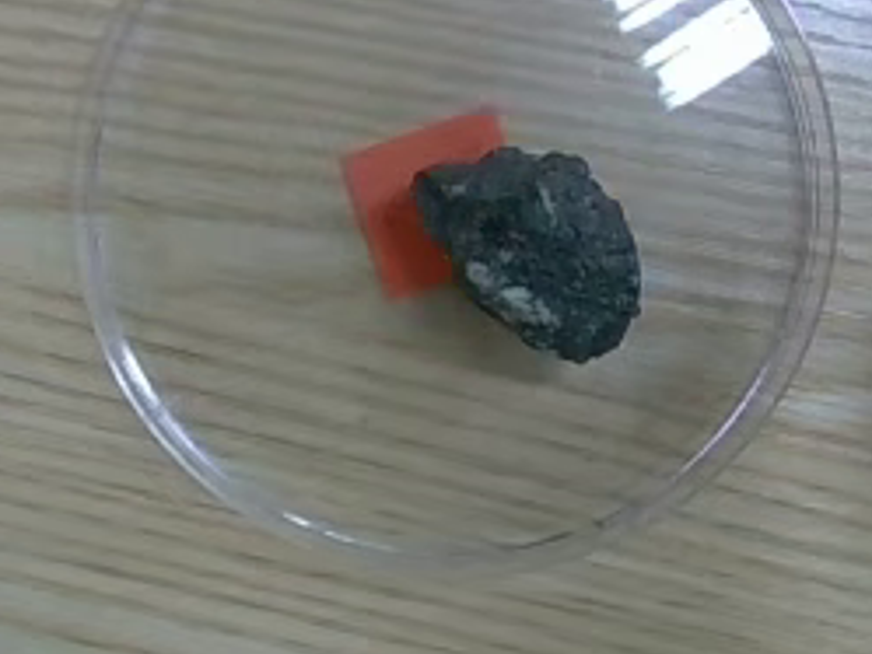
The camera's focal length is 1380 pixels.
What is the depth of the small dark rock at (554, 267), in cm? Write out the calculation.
Actual size: about 2.7 cm
Edges: (488, 157), (605, 352)
Size in the image = sqrt((605 - 488)^2 + (352 - 157)^2) = 227 px
Distance from the camera = focal length * actual size / size in the image = 1380 * 2.7 / 227 = 16.4 cm
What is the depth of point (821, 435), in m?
0.18
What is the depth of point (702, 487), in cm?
17.7
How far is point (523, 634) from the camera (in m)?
0.17
